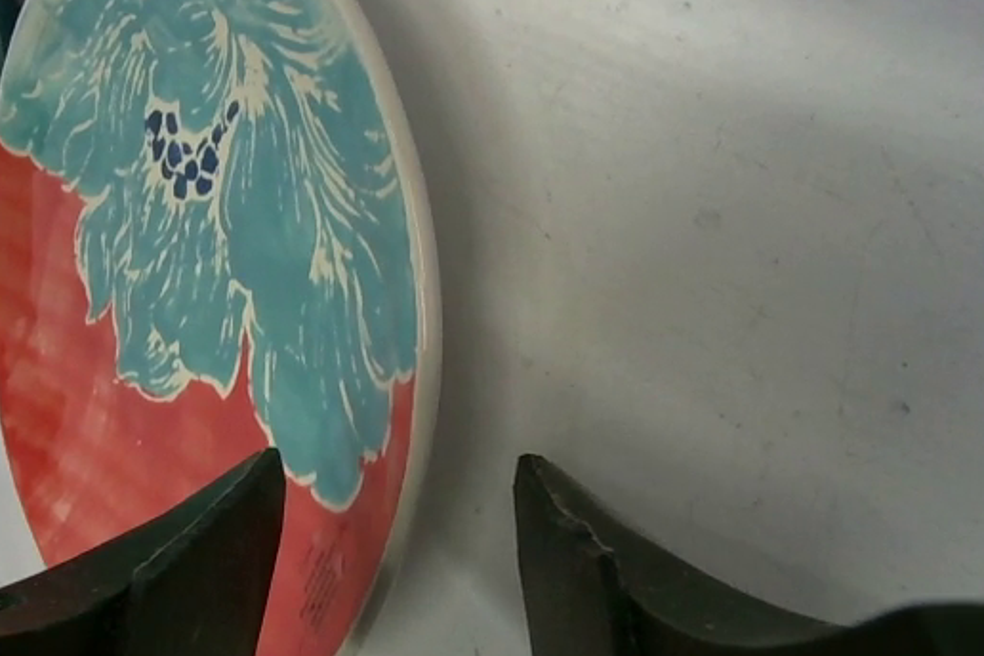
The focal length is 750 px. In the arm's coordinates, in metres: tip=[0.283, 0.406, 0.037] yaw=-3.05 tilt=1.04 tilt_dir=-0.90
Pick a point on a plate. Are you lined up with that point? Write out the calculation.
Plate: at (210, 266)
Going straight down, the gripper lands at: (398, 474)
Gap right in the image: about -0.074 m
Gap up in the image: about 0.045 m
Image right, in the arm's axes = (cos(yaw), sin(yaw)) = (cos(-3.05), sin(-3.05)) = (-0.996, -0.091)
Image up, in the arm's axes = (-sin(yaw), cos(yaw)) = (0.091, -0.996)
Move = gap right * image right + gap up * image up = -0.074 * (-0.996, -0.091) + 0.045 * (0.091, -0.996) = (0.078, -0.038) m
Target = tip + move = (0.283, 0.406) + (0.078, -0.038) = (0.361, 0.368) m
Distance to move = sqrt(0.078^2 + (-0.038)^2) = 0.087 m
Lined up (within 0.02 m)? 0.087 >= 0.02, so no
